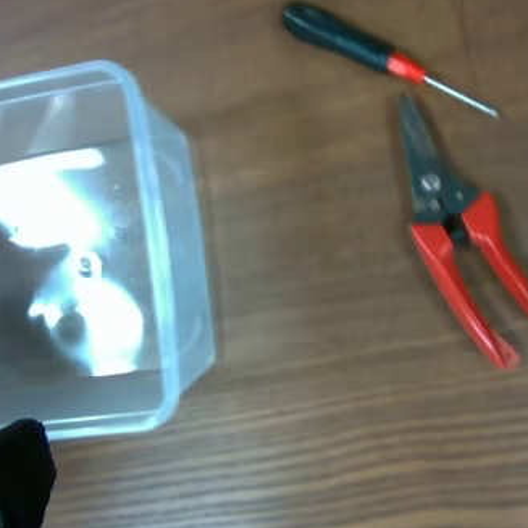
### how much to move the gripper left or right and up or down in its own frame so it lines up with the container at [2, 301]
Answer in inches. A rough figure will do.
left 9 inches; down 5 inches

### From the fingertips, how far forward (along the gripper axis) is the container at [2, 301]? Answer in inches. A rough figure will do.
10 inches

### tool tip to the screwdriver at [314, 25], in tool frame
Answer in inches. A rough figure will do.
right 0 inches; up 3 inches; forward 11 inches

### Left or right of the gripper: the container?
left

